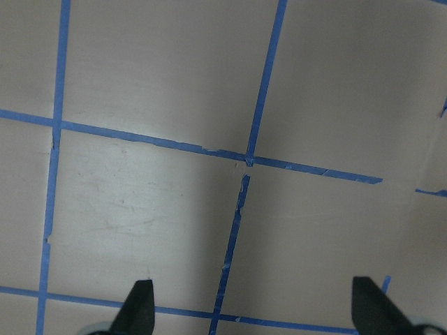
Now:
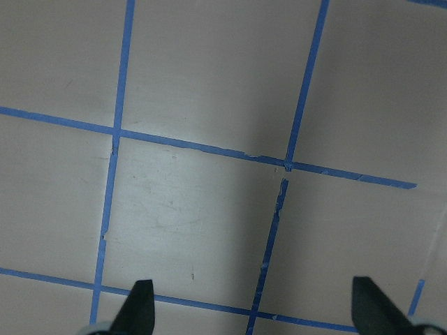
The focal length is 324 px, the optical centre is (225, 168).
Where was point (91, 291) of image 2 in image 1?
[36, 299]
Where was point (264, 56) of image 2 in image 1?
[221, 39]
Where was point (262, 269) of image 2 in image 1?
[223, 269]
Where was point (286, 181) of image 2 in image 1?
[248, 177]
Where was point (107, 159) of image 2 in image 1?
[47, 154]
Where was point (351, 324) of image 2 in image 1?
[317, 324]
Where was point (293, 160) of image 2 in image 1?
[255, 154]
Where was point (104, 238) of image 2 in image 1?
[48, 241]
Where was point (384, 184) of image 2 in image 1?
[350, 179]
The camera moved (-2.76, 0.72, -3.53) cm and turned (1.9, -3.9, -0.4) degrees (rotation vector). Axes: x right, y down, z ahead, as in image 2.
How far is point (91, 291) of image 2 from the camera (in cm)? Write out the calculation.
Same point in image 1: (36, 299)
Lens distortion: small
Without the rotation = (36, 299) rotated by (-1.9, 3.9, 0.4) degrees = (61, 305)
Parallax in x = 61 - 91 = -30 px
Pixels from centre = 61 - 225 = -164 px
Depth = (focal length * move right - pixels from centre * move ahead) / parallax = (324 * (-2.76) - (-164) * (-3.53)) / (-30) = (-894.24 - 578.92) / (-30) = -1473.16 / (-30) = 49.1 cm
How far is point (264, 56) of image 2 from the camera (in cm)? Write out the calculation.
Same point in image 1: (221, 39)
Lens distortion: small
Without the rotation = (221, 39) rotated by (-1.9, 3.9, 0.4) degrees = (244, 51)
Parallax in x = 244 - 264 = -20 px
Pixels from centre = 244 - 225 = 19 px
Depth = (focal length * move right - pixels from centre * move ahead) / parallax = (324 * (-2.76) - 19 * (-3.53)) / (-20) = (-894.24 - (-67.07)) / (-20) = -827.17 / (-20) = 41.4 cm
